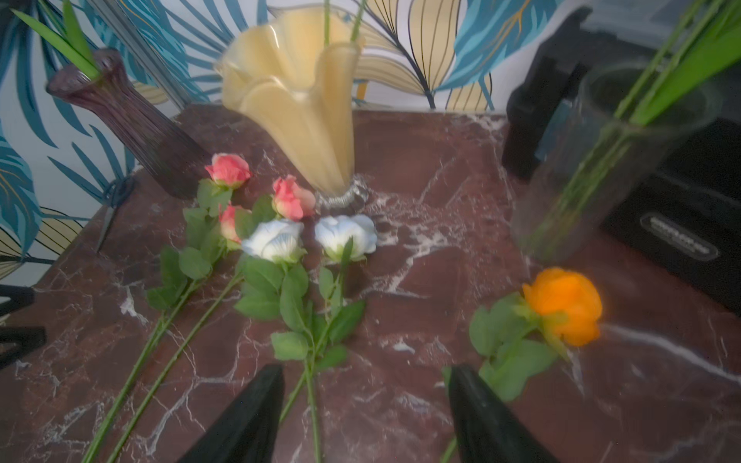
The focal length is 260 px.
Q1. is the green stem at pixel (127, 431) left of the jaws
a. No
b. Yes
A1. b

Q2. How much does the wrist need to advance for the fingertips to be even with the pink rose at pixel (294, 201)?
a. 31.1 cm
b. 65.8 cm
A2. a

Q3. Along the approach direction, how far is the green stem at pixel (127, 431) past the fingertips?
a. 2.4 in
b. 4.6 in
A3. b

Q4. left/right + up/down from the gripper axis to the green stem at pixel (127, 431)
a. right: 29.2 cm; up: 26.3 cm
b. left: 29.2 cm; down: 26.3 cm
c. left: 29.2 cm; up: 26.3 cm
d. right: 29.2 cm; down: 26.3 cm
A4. b

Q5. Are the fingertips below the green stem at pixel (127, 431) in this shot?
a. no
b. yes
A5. a

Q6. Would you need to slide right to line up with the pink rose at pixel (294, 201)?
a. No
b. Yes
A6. a

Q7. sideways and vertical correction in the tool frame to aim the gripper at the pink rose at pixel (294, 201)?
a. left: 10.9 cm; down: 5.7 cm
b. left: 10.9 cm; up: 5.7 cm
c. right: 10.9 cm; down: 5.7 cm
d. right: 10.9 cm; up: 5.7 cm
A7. a

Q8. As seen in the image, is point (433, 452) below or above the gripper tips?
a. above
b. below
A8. b

